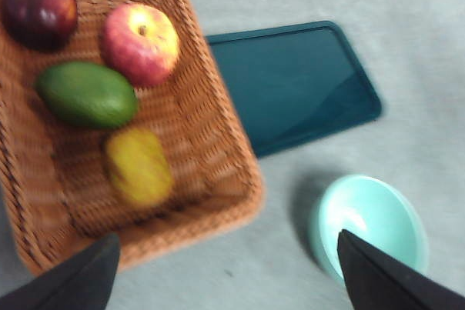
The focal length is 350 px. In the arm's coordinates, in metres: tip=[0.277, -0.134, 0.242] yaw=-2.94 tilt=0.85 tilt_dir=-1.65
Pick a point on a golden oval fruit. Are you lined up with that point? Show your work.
Golden oval fruit: pixel (138, 167)
Spot straight below the gripper: (157, 293)
Error right in the picture ≈ -0.031 m
Error up in the picture ≈ 0.093 m
Picture right, in the arm's axes = (cos(yaw), sin(yaw)) = (cos(-2.94), sin(-2.94)) = (-0.980, -0.200)
Picture up, in the arm's axes = (-sin(yaw), cos(yaw)) = (0.200, -0.980)
Move = error right × picture right + error up × picture up = -0.031 × (-0.980, -0.200) + 0.093 × (0.200, -0.980) = (0.049, -0.085) m
Goal = tip + move = (0.277, -0.134) + (0.049, -0.085) = (0.326, -0.219) m
Distance to move = √(0.049² + (-0.085)²) = 0.098 m
Lined up (within 0.02 m)? 0.098 ≥ 0.02, so no
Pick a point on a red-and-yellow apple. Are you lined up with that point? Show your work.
Red-and-yellow apple: pixel (141, 43)
Spot straight below the gripper: (157, 293)
Error right in the picture ≈ -0.041 m
Error up in the picture ≈ 0.200 m
Picture right, in the arm's axes = (cos(yaw), sin(yaw)) = (cos(-2.94), sin(-2.94)) = (-0.980, -0.200)
Picture up, in the arm's axes = (-sin(yaw), cos(yaw)) = (0.200, -0.980)
Move = error right × picture right + error up × picture up = -0.041 × (-0.980, -0.200) + 0.200 × (0.200, -0.980) = (0.080, -0.188) m
Goal = tip + move = (0.277, -0.134) + (0.080, -0.188) = (0.357, -0.322) m
Distance to move = √(0.080² + (-0.188)²) = 0.204 m
Lined up (within 0.02 m)? 0.204 ≥ 0.02, so no
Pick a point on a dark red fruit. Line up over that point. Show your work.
Dark red fruit: pixel (40, 11)
Spot straight below the gripper: (157, 293)
Error right in the picture ≈ -0.127 m
Error up in the picture ≈ 0.219 m
Picture right, in the arm's axes = (cos(yaw), sin(yaw)) = (cos(-2.94), sin(-2.94)) = (-0.980, -0.200)
Picture up, in the arm's axes = (-sin(yaw), cos(yaw)) = (0.200, -0.980)
Move = error right × picture right + error up × picture up = -0.127 × (-0.980, -0.200) + 0.219 × (0.200, -0.980) = (0.168, -0.189) m
Goal = tip + move = (0.277, -0.134) + (0.168, -0.189) = (0.445, -0.323) m
Distance to move = √(0.168² + (-0.189)²) = 0.253 m
Already lined up (within 0.02 m)? 0.253 ≥ 0.02, so no
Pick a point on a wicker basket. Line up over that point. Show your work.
Wicker basket: pixel (232, 149)
Spot straight below the gripper: (157, 293)
Error right in the picture ≈ 0.052 m
Error up in the picture ≈ 0.122 m
Picture right, in the arm's axes = (cos(yaw), sin(yaw)) = (cos(-2.94), sin(-2.94)) = (-0.980, -0.200)
Picture up, in the arm's axes = (-sin(yaw), cos(yaw)) = (0.200, -0.980)
Move = error right × picture right + error up × picture up = 0.052 × (-0.980, -0.200) + 0.122 × (0.200, -0.980) = (-0.027, -0.130) m
Goal = tip + move = (0.277, -0.134) + (-0.027, -0.130) = (0.250, -0.264) m
Distance to move = √((-0.027)² + (-0.130)²) = 0.133 m
Already lined up (within 0.02 m)? 0.133 ≥ 0.02, so no
